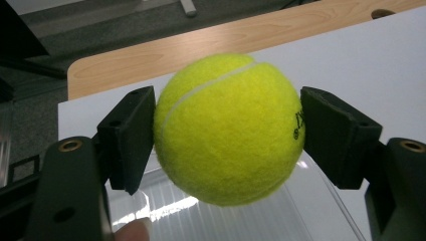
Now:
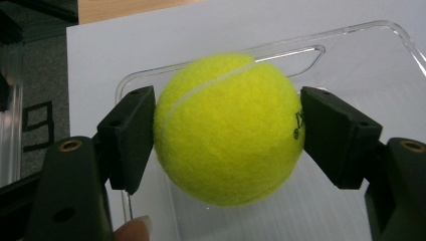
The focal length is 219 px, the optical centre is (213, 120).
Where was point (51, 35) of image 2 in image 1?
[41, 92]
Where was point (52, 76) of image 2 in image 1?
[41, 130]
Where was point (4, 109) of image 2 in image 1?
out of view
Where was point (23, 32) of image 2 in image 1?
[14, 91]
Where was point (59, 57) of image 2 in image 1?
[48, 112]
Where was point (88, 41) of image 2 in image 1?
[76, 113]
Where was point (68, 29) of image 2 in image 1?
[60, 105]
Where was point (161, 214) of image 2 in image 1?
out of view
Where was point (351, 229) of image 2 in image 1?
out of view
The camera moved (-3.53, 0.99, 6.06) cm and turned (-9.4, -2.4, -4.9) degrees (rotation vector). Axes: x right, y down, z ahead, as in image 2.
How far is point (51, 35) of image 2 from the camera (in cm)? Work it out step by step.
Same point in image 1: (41, 92)
Lens distortion: small
Corrected for the turn = (41, 92) rotated by (9.4, 2.4, 4.9) degrees = (53, 41)
Shift in y = 41 − 35 = 6 px, too small to triangulate
Estimated depth ≈ 104.2 cm
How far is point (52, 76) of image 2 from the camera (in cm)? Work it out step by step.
Same point in image 1: (41, 130)
Lens distortion: small
Corrected for the turn = (41, 130) rotated by (9.4, 2.4, 4.9) degrees = (55, 80)
Shift in y = 80 − 76 = 4 px, too small to triangulate
Estimated depth ≈ 96.2 cm
